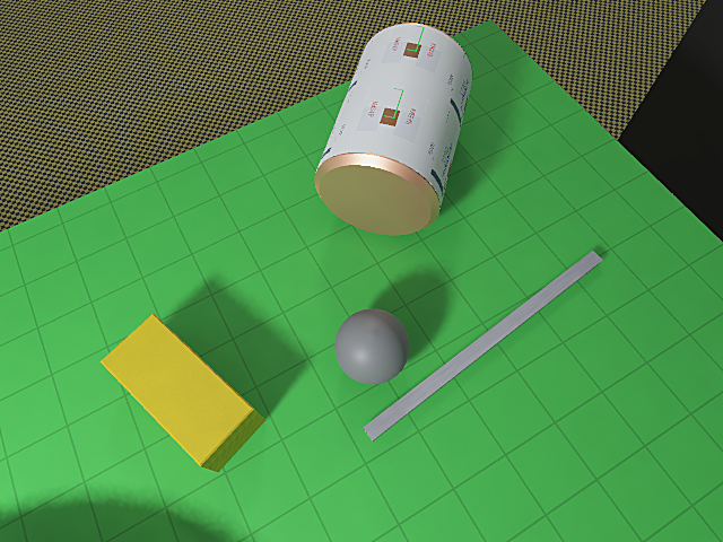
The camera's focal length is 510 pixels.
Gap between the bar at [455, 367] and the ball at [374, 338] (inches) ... 0.5
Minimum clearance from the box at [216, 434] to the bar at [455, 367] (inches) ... 2.1
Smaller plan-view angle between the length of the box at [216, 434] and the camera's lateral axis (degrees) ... 41
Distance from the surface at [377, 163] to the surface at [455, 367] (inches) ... 4.6
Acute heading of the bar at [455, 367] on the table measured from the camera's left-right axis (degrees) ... 37
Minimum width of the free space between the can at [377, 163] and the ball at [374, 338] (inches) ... 2.2
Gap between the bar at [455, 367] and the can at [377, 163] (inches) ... 2.7
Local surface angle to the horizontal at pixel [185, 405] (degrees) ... 0
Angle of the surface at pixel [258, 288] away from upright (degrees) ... 90
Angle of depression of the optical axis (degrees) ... 63
